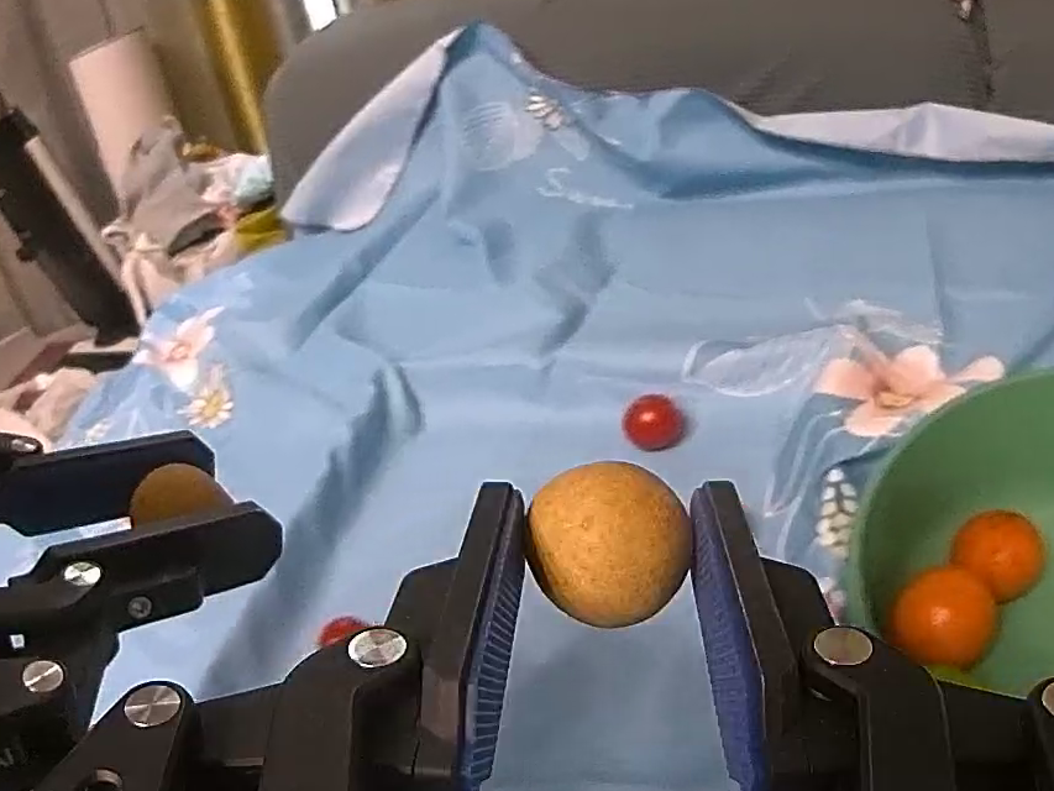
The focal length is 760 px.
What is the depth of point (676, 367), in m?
0.437
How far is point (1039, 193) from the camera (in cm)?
56.0
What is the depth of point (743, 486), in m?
0.384
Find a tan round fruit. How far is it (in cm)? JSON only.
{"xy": [609, 545], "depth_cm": 10.6}
